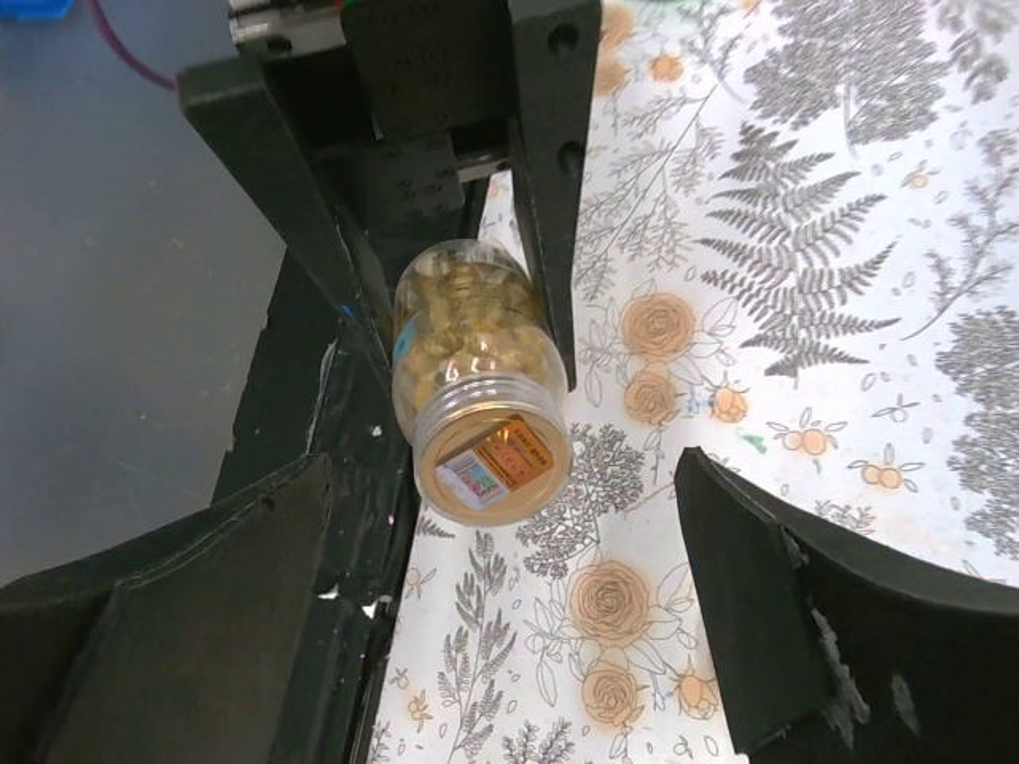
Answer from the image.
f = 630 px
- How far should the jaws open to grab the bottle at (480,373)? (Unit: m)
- 0.047 m
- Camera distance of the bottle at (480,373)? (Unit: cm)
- 15.7 cm
